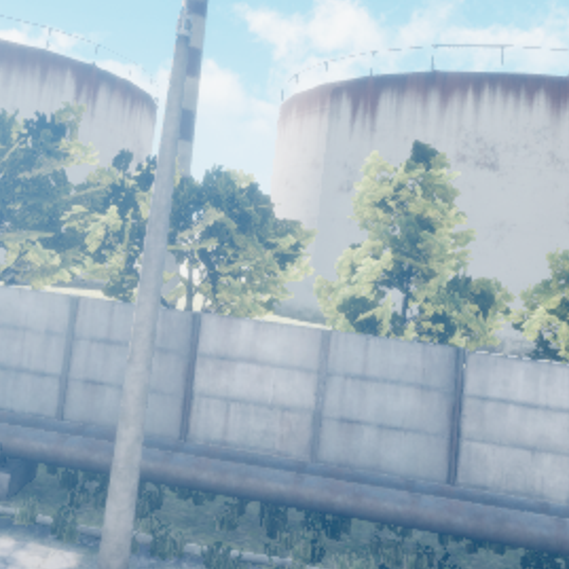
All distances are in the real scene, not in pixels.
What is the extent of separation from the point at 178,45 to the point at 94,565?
840cm

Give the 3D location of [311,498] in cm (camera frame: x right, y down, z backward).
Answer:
(37, 365, -1285)

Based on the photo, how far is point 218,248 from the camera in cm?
1933

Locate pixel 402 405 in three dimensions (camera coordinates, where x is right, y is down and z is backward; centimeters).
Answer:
(245, 250, -1595)

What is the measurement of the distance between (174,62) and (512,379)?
995 cm

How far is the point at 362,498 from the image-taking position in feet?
42.4

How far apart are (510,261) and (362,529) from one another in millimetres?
67331

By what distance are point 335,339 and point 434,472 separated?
3420 mm

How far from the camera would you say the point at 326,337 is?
15.8 m

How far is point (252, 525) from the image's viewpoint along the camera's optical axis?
1393 centimetres

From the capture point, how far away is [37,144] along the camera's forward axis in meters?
17.2

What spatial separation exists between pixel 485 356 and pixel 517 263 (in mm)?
65513

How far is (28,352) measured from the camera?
613 inches

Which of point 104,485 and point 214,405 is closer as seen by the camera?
point 104,485

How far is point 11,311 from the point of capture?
50.9 feet

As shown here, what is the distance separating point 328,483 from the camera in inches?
512

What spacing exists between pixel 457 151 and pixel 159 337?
6870 centimetres

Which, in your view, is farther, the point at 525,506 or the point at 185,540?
the point at 525,506

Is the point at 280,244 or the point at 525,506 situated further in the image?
the point at 280,244

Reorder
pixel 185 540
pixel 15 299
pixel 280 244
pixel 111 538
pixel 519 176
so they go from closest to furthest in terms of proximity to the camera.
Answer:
1. pixel 111 538
2. pixel 185 540
3. pixel 15 299
4. pixel 280 244
5. pixel 519 176

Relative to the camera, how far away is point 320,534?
1318 cm

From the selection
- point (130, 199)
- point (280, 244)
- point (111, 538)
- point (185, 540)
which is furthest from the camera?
point (280, 244)

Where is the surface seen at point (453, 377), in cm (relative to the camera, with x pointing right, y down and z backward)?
(354, 189, -1597)
